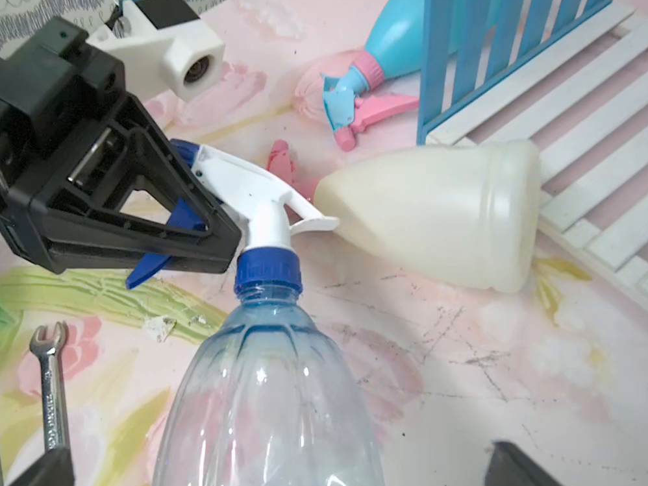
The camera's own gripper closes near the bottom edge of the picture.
Tell me the gap between the fingertips and the white bottle near column 438, row 207. (in inches) Roughly is fine.
Answer: 7 in.
